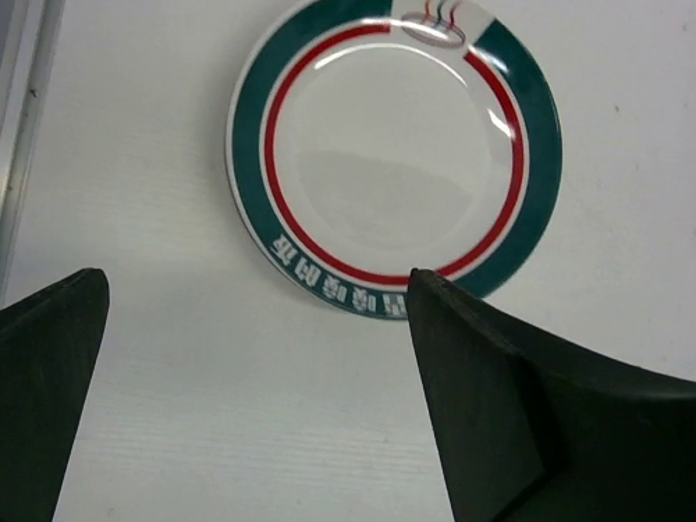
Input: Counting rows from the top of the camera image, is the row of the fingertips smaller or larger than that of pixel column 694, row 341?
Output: smaller
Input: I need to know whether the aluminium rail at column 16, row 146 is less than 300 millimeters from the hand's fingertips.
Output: yes
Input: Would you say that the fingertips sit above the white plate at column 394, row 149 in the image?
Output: no
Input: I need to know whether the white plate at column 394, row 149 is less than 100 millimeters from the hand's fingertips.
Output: no
